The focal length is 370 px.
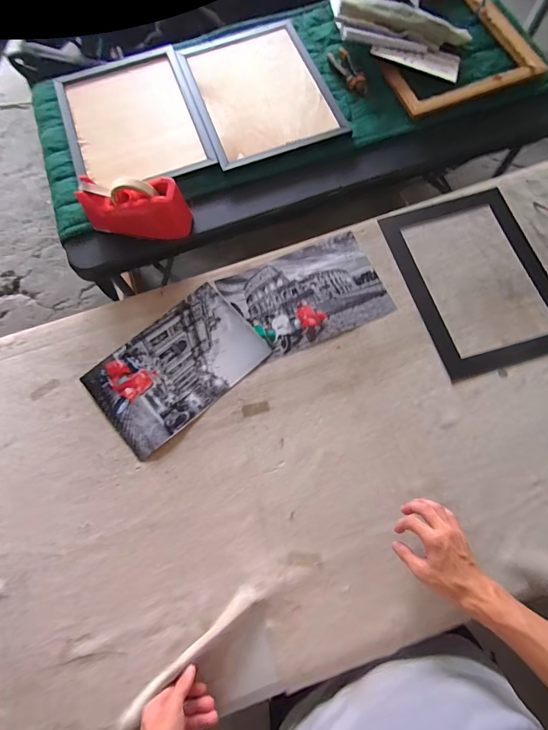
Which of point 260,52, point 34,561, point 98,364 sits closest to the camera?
point 34,561

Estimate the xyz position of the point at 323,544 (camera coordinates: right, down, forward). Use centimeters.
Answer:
(7.8, 28.4, 58.2)

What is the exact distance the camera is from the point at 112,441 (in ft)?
2.129

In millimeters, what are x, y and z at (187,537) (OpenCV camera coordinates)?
(-141, 281, 597)

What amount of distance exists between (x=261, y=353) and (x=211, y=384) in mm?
109

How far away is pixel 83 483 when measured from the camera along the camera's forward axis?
0.621 metres

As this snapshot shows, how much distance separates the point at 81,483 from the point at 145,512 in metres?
0.119

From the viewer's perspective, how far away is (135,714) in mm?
481

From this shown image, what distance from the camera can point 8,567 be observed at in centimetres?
58.1

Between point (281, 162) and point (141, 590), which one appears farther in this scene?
point (281, 162)

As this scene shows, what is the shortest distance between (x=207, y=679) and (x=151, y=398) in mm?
427

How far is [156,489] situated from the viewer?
623 millimetres

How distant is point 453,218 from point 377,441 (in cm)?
50.5

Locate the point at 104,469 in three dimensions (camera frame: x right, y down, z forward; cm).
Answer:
(-29.2, 18.0, 63.1)

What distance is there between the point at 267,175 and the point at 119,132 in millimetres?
372

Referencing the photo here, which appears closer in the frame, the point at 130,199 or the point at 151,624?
the point at 151,624

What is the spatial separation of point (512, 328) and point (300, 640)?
645mm

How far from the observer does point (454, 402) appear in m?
0.648

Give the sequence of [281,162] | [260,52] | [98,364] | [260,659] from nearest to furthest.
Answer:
1. [260,659]
2. [98,364]
3. [281,162]
4. [260,52]

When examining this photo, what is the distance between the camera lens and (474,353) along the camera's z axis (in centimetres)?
67.5

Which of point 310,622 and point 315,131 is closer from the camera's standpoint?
point 310,622

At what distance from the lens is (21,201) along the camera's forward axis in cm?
182.6

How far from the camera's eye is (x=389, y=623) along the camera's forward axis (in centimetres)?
53.2
